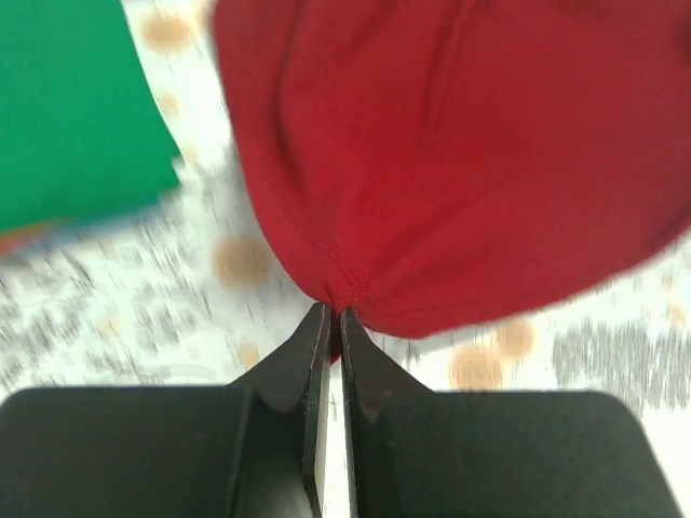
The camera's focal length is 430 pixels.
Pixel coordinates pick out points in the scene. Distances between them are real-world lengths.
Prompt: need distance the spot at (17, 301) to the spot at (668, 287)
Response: I'd say 47.5 centimetres.

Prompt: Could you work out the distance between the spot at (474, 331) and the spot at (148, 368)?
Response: 22.2 centimetres

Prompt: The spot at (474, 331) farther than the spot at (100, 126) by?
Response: By about 5.8 centimetres.

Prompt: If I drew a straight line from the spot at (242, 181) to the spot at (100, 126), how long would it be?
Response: Somewhere around 9.6 centimetres.

